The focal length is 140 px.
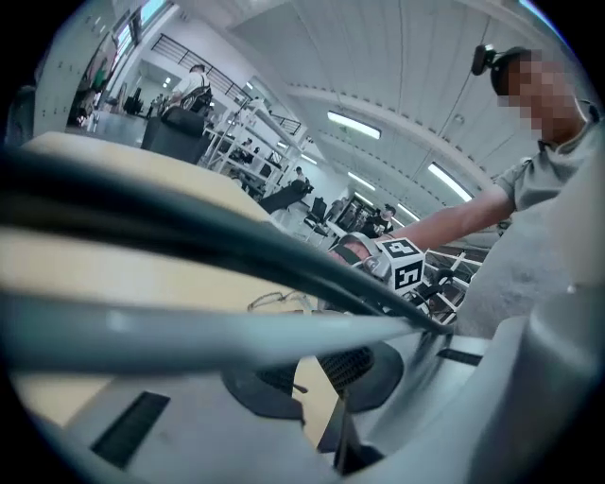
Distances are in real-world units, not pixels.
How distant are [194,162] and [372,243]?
4.520ft

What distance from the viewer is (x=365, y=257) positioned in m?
0.23

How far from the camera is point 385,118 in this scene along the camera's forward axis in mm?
1711

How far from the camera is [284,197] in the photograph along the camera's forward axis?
170.4 centimetres

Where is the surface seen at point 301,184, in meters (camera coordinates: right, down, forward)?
(-0.051, -0.670, 1.649)

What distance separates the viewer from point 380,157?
3.28m

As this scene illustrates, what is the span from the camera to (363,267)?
214 mm

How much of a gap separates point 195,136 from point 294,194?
3.803 feet

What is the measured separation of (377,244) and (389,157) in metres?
3.96

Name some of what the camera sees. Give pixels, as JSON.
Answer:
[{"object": "glasses", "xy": [267, 298]}]

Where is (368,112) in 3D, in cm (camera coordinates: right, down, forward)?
(107.7, -219.0, 184.3)

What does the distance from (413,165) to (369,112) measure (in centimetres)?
161.9

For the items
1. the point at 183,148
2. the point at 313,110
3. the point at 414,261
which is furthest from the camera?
the point at 313,110

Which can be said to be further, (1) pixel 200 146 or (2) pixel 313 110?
(2) pixel 313 110

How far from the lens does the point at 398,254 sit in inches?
7.84

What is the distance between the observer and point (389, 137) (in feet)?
7.50

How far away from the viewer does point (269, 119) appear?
2605mm

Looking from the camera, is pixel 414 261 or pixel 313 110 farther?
pixel 313 110
